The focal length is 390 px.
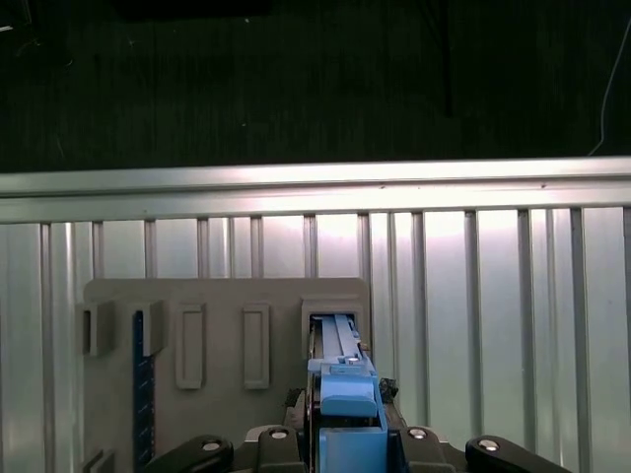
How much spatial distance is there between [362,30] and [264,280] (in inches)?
41.35

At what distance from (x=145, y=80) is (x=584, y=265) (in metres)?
1.163

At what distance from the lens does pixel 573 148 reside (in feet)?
3.632

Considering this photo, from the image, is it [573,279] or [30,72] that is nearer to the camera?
[573,279]

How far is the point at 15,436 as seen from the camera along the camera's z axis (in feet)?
0.936

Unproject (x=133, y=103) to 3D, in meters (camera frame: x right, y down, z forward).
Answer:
(-0.518, -0.389, 1.101)

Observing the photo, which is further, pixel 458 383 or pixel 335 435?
pixel 458 383

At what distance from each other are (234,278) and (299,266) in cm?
4.8

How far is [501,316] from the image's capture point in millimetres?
288

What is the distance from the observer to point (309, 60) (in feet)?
3.615

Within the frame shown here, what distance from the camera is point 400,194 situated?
28.8 centimetres

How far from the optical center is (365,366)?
0.506 feet

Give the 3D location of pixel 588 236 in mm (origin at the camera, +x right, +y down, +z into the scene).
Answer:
(203, -3, 288)

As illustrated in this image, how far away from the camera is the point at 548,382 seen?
287 mm

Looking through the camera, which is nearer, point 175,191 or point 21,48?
point 175,191

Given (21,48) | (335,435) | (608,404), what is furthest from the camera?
(21,48)

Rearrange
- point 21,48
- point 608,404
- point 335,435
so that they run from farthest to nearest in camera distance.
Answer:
point 21,48 → point 608,404 → point 335,435

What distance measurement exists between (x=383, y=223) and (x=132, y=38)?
1.137 m

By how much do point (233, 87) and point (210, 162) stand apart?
0.222m

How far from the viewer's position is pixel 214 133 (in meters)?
1.103

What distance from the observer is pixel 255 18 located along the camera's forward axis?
1099 millimetres

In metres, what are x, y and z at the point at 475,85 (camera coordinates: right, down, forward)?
(0.455, -0.443, 1.102)

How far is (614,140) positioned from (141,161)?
1.357 m
